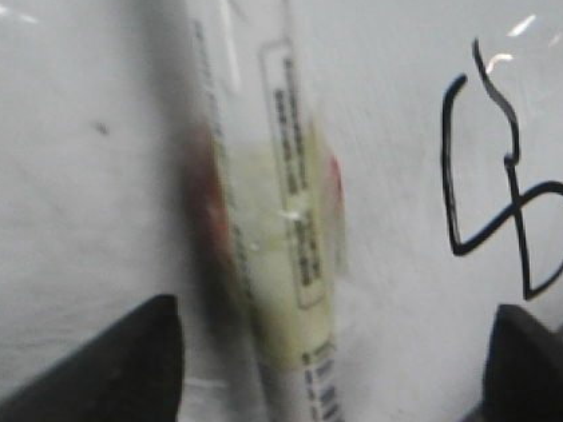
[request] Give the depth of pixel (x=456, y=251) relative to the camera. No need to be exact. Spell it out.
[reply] One hundred sixty-seven millimetres.
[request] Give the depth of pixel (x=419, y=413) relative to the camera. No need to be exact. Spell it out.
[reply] One hundred seventy-two millimetres.
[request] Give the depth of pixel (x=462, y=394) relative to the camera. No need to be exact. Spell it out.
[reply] One hundred eighty-four millimetres.
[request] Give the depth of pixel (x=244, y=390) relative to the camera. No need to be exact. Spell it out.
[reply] One hundred thirty-four millimetres.
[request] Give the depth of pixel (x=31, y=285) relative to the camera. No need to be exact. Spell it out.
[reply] One hundred two millimetres.
